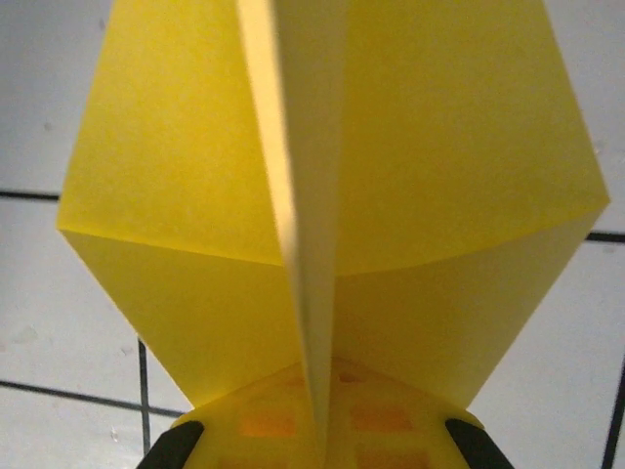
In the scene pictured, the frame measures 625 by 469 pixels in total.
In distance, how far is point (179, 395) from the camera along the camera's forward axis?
7.15 inches

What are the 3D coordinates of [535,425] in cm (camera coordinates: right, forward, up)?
(8.9, 15.2, -7.4)

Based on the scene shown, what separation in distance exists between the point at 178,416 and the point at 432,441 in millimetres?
161

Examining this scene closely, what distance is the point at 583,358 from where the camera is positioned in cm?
14.4

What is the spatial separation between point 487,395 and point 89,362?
0.602 feet

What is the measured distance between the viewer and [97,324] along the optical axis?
0.183 meters

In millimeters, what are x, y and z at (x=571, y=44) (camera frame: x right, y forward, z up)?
(86, 126, 64)

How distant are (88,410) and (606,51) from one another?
0.873ft

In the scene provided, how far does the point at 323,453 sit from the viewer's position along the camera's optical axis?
0.056m

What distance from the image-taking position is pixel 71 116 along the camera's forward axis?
165 mm

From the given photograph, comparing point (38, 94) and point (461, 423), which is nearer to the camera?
point (461, 423)

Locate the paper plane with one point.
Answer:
(333, 156)

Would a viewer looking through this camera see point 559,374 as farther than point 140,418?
No

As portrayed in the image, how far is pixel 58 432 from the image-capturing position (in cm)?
20.1

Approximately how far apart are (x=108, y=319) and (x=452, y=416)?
0.552 feet

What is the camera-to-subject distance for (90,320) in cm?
18.4

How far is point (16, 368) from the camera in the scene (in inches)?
7.80

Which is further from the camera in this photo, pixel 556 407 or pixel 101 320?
pixel 101 320
